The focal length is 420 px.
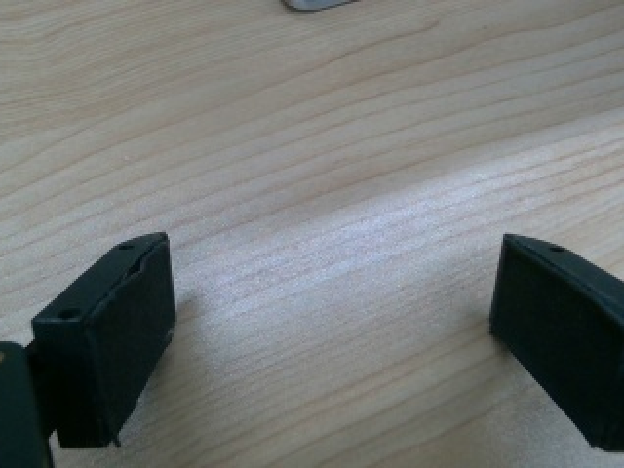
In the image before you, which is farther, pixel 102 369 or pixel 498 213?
pixel 498 213

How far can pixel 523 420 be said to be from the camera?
9.5cm

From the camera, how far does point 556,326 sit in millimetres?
75

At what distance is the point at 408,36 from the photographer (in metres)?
0.157

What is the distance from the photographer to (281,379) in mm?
97

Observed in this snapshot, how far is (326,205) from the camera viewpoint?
0.120 metres

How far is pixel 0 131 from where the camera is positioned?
128mm

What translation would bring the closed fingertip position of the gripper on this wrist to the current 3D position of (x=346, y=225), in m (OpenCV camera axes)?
(0.005, -0.010, 0.003)

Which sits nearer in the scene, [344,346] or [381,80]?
[344,346]

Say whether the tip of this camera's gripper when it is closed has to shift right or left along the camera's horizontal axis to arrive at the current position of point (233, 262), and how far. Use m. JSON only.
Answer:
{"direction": "left", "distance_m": 0.025}

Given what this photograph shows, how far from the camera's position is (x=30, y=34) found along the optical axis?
0.151m

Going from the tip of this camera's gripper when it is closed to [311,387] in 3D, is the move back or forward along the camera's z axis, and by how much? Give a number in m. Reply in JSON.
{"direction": "back", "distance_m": 0.017}

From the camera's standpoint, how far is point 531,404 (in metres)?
0.097

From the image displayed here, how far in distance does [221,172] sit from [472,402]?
0.291 feet

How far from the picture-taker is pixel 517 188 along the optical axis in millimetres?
125

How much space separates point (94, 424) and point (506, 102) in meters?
0.145

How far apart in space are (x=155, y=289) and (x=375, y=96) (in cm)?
9.8

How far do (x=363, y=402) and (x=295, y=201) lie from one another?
0.182 feet

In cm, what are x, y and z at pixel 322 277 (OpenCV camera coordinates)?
(0.3, 1.1, 10.9)

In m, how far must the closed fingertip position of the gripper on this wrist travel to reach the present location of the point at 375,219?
0.019

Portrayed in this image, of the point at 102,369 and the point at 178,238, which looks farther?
the point at 178,238

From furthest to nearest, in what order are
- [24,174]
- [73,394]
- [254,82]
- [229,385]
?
[254,82], [24,174], [229,385], [73,394]

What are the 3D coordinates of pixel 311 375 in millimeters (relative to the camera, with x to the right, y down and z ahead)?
(0, 33, 98)

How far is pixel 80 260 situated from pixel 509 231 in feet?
0.381

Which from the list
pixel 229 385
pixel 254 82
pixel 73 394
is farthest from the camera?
pixel 254 82

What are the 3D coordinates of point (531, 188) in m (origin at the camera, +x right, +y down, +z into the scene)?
(0.063, -0.013, 0.126)

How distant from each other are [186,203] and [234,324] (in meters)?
0.038
